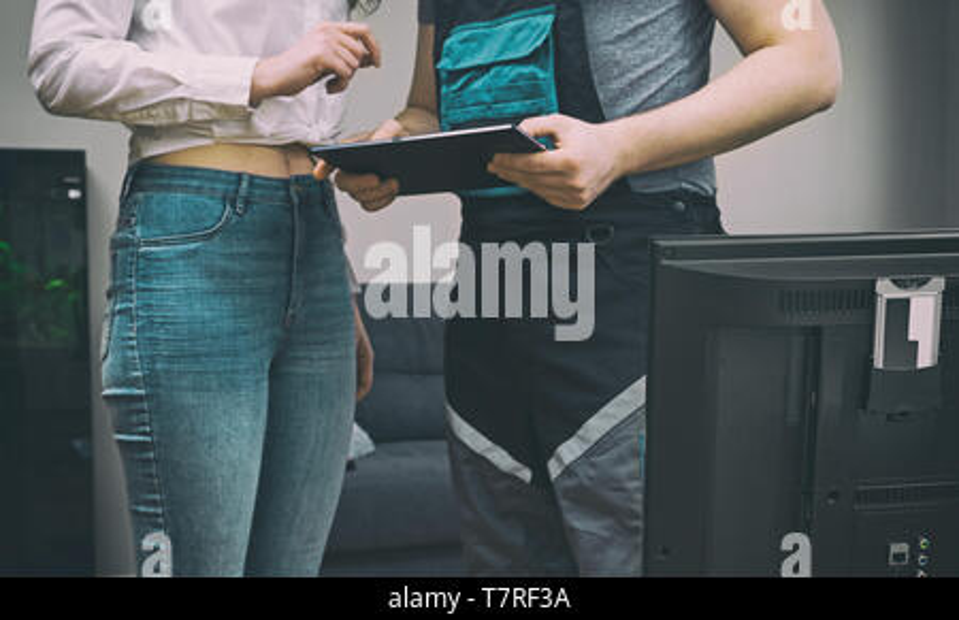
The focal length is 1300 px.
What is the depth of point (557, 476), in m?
1.746
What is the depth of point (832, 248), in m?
1.445
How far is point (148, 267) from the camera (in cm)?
164.6
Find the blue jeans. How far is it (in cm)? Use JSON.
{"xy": [231, 367], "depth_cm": 169.7}
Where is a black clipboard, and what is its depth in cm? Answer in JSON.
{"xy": [433, 158], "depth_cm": 168.1}
